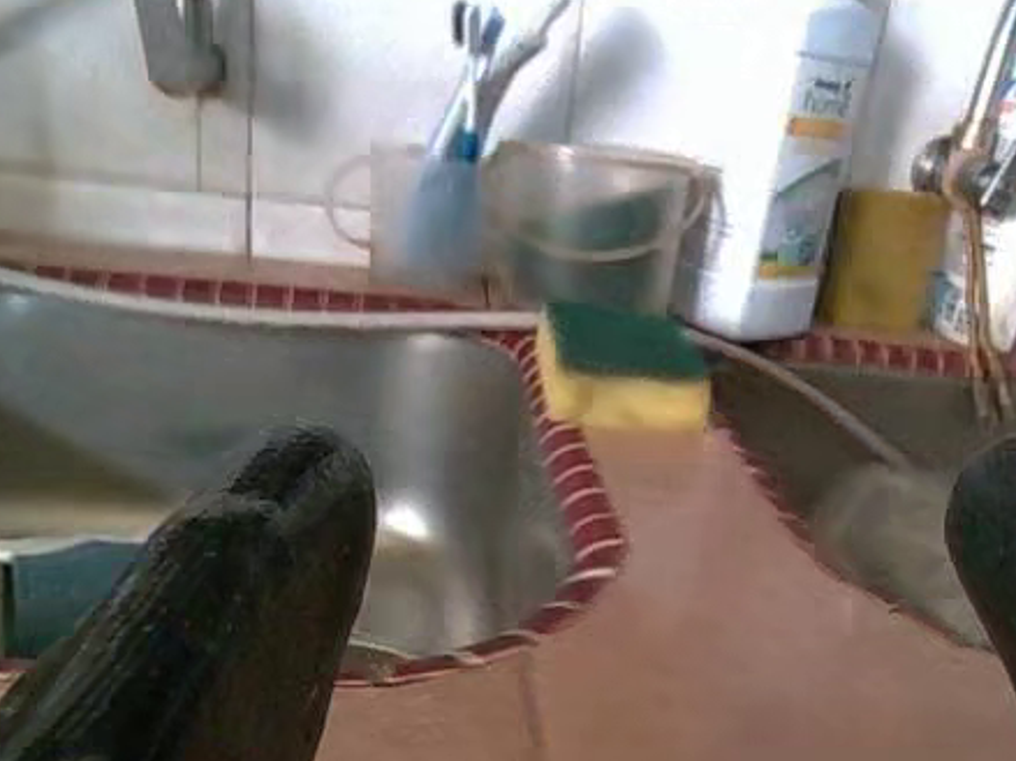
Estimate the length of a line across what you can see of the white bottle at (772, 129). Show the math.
Real size ≈ 7.1 cm
Endpoints: (730, 120), (850, 147)
Size in pixels = sqrt((850 - 730)^2 + (147 - 120)^2) = 123 px
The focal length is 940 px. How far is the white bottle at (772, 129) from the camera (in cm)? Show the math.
Depth = focal length * real size / size in pixels = 940 * 7.1 / 123 = 54.3 cm
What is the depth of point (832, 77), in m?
0.50
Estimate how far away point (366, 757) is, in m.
0.19
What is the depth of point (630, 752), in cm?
20.7
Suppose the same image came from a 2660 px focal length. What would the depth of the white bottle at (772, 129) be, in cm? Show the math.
Depth = focal length * real size / size in pixels = 2660 * 7.1 / 123 = 153.5 cm
